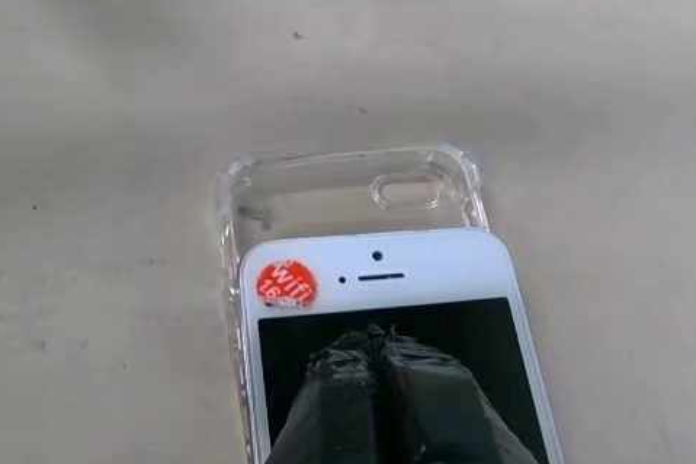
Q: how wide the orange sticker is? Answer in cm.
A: About 1.2 centimeters
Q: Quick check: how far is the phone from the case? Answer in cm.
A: About 3.6 centimeters
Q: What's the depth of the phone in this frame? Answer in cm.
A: About 11.5 centimeters
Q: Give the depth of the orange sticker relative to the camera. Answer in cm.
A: About 11.2 centimeters
